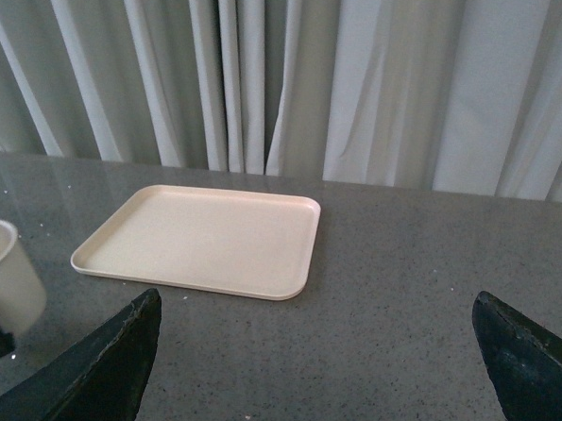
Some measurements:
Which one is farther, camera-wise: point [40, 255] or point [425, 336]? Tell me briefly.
That's point [40, 255].
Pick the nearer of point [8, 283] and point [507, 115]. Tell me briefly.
Point [8, 283] is closer.
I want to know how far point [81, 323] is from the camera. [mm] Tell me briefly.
399 millimetres, roughly.
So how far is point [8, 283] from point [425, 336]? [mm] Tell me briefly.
The distance is about 386 millimetres.
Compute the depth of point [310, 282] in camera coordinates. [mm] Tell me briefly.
The camera is 448 millimetres from point [310, 282].
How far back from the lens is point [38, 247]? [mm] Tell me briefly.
That's 513 millimetres.
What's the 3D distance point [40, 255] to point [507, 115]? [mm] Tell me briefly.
My estimate is 676 millimetres.
